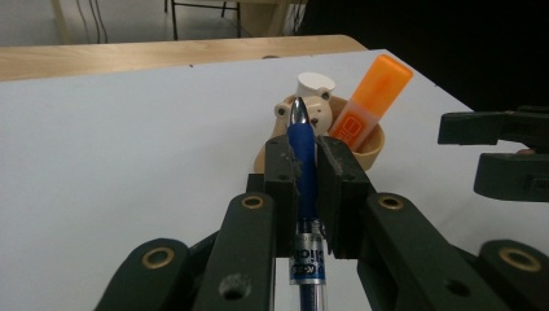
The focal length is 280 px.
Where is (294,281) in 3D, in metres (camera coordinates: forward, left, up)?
(0.079, -0.006, -0.035)

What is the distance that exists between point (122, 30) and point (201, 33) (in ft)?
1.507

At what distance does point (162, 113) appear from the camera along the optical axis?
0.915 feet

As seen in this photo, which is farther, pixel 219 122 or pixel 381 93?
pixel 219 122

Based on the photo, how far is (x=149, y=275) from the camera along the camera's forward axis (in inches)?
2.12

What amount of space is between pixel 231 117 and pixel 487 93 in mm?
913

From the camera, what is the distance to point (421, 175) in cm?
30.7

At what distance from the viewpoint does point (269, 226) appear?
6.3 cm

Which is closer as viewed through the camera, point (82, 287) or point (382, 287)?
point (382, 287)

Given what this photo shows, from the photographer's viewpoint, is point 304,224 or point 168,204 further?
point 168,204

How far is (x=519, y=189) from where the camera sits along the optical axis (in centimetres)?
13.6

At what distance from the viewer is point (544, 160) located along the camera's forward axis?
13.0 centimetres

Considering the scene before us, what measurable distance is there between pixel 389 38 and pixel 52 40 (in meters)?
1.614

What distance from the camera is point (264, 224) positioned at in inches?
2.48

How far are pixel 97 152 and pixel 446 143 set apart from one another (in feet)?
0.903

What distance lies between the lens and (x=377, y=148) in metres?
0.196

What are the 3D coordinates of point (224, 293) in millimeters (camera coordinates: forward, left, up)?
(48, 9, -24)

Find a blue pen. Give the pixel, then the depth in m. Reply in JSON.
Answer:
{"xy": [301, 156], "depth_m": 0.095}
